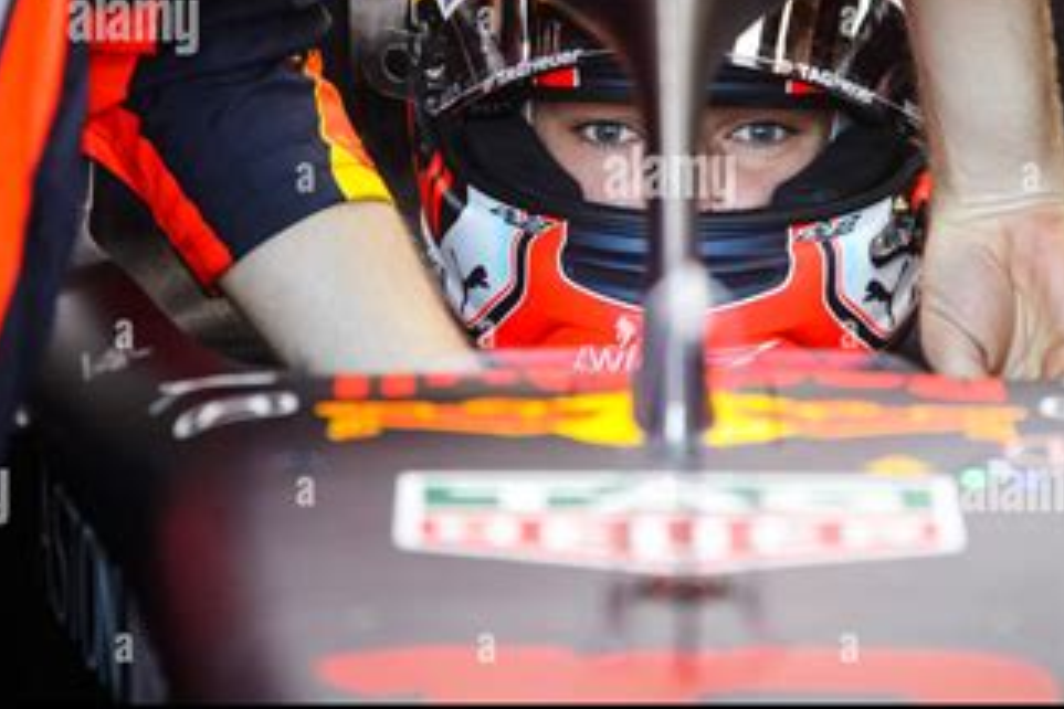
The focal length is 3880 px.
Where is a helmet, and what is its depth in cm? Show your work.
Pixel: (601, 250)
Opposite edges: (409, 117), (926, 197)
Size in the image = √((926 - 409)² + (197 - 117)²) = 523 px
Actual size ≈ 27.6 cm
Depth = focal length × actual size / size in the image = 3880 × 27.6 / 523 = 204.8 cm
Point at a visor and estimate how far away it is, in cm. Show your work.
Pixel: (571, 61)
Opposite edges: (412, 41), (909, 54)
Size in the image = √((909 - 412)² + (54 - 41)²) = 497 px
Actual size ≈ 25.9 cm
Depth = focal length × actual size / size in the image = 3880 × 25.9 / 497 = 202.2 cm
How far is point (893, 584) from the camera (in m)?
1.554
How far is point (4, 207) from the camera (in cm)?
164.1
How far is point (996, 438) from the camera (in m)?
1.630
